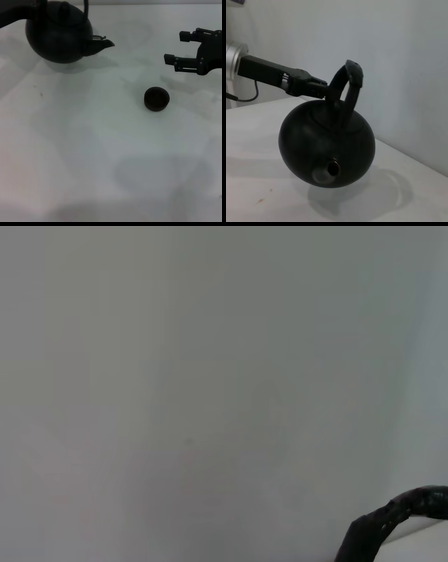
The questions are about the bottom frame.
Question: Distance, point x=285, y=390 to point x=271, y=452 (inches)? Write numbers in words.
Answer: Two inches.

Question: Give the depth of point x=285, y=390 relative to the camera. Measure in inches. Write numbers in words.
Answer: Thirteen inches.

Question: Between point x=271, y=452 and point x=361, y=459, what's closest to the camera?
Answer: Point x=271, y=452.

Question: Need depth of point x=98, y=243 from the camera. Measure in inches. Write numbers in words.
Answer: Nine inches.

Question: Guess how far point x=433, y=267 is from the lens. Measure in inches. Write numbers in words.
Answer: Fifteen inches.

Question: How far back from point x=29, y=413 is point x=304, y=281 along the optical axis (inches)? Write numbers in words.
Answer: Three inches.

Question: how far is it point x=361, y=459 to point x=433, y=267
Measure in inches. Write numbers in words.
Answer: Seven inches.

